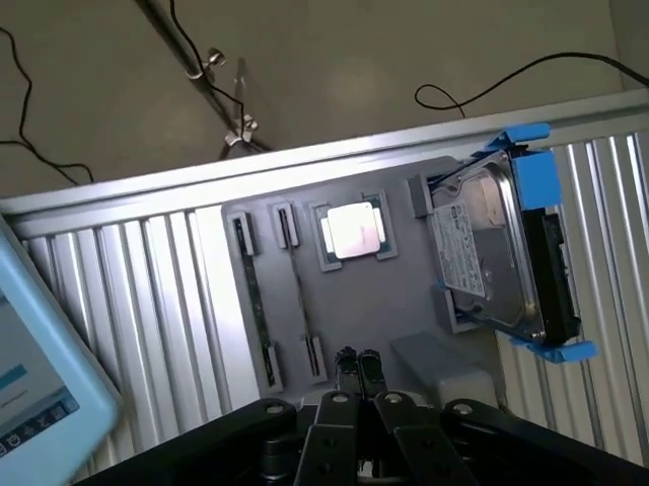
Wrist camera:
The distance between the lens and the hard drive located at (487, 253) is 22.9 centimetres.
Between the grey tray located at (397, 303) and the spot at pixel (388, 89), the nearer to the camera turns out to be the grey tray located at (397, 303).
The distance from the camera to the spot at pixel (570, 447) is 8.3 centimetres.
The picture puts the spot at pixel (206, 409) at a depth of 34.1 centimetres.
